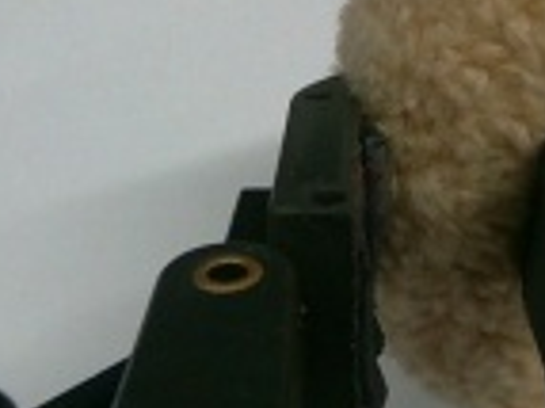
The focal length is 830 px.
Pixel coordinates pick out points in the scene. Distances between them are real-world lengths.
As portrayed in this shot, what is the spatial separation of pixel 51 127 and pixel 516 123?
146 millimetres

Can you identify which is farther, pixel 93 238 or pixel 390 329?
pixel 93 238

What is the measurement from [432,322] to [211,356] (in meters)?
0.049

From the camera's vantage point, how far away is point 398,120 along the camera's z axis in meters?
0.095

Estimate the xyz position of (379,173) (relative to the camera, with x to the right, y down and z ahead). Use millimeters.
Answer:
(13, -4, 95)

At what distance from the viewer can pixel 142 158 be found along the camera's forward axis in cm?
20.3

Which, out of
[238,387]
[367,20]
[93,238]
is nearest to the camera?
[238,387]

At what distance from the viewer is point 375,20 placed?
9.5 cm

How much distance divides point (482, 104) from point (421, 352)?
37 millimetres

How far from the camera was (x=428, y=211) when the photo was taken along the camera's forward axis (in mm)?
97

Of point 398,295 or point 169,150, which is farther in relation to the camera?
point 169,150

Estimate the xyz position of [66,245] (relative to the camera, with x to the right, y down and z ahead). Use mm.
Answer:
(-45, 9, 191)

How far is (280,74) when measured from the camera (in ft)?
0.704

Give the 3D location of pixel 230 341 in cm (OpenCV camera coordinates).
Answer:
(-0.3, 1.0, 6.6)

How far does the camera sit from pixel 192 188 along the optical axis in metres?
0.196

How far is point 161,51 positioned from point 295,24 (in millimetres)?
37

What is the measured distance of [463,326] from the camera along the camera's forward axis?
4.18 inches

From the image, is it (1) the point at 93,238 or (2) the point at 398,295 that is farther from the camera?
(1) the point at 93,238

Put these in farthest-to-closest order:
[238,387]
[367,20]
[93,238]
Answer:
[93,238]
[367,20]
[238,387]

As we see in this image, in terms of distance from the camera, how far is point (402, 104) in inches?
3.70

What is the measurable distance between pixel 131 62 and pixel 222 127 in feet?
0.113

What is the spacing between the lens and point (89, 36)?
0.749 feet
